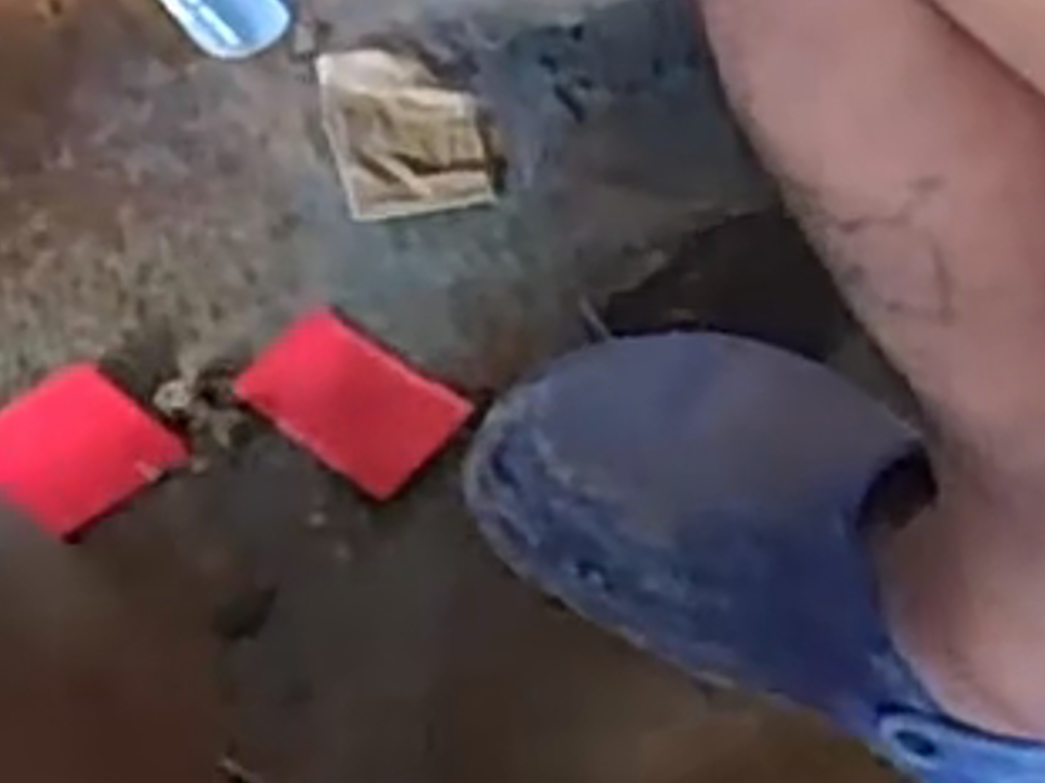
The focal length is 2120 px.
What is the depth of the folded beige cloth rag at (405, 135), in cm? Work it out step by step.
Edges: (325, 135), (489, 135)
True span ≈ 6.1 cm
Span in pixels = 489 - 325 = 164 px
Depth = focal length × true span / span in pixels = 2120 × 6.1 / 164 = 78.9 cm
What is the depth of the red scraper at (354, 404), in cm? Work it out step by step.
Edges: (266, 346), (434, 457)
True span ≈ 6.9 cm
Span in pixels = √((434 - 266)² + (457 - 346)²) = 201 px
Depth = focal length × true span / span in pixels = 2120 × 6.9 / 201 = 72.8 cm
